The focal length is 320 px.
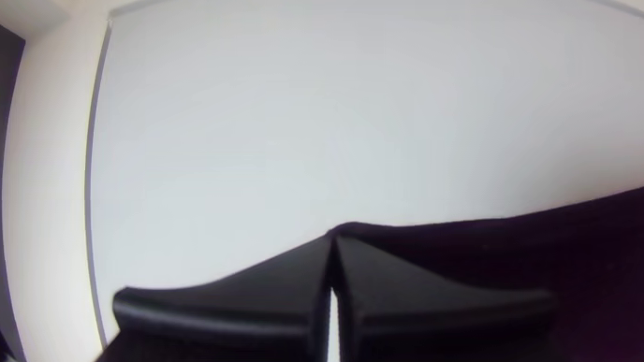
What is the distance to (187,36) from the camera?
0.589m

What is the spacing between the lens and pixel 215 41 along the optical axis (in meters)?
0.582

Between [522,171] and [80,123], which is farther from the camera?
[80,123]

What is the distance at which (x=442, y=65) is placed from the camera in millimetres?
540

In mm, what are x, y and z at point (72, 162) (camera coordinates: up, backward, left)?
(33, -610, 605)

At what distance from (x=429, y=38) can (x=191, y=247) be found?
23.51 inches

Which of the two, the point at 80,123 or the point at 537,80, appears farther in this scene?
the point at 80,123

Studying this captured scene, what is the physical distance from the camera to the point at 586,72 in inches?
20.05

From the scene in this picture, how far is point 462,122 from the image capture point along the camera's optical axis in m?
0.533

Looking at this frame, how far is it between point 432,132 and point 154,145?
53.3 centimetres

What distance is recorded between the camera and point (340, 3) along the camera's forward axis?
56.2 cm

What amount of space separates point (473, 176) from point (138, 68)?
71.8 centimetres

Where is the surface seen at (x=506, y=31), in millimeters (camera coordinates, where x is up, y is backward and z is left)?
(303, -532, -380)

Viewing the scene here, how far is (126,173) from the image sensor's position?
0.591 metres

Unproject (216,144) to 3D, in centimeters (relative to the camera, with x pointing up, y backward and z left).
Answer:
(6.5, -56.9, 19.4)

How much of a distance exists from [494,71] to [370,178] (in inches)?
12.70

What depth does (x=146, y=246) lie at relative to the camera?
578 mm

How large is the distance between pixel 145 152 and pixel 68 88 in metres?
0.345

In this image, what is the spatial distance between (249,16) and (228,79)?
0.461 ft

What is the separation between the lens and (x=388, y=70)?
0.548 m
